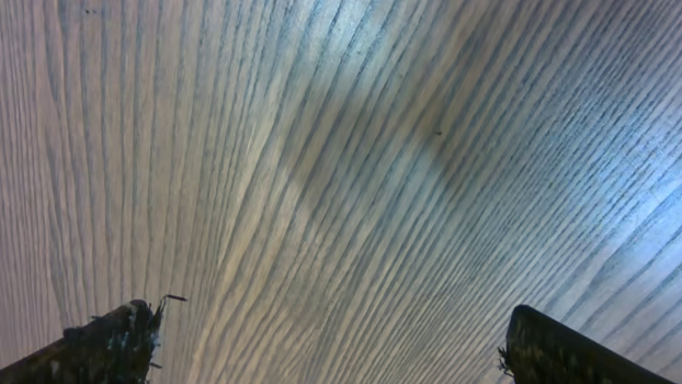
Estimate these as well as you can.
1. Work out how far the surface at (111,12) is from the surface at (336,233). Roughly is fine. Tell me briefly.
The distance is about 149 mm.
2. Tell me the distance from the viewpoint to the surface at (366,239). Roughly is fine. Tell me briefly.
181 mm.
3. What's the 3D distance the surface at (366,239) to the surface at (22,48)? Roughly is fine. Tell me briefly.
It's about 205 mm.
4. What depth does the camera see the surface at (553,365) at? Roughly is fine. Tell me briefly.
That's 76 mm.
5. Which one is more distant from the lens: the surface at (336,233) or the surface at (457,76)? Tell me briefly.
Looks like the surface at (336,233).
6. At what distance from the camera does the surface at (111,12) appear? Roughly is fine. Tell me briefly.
Looks like 163 mm.
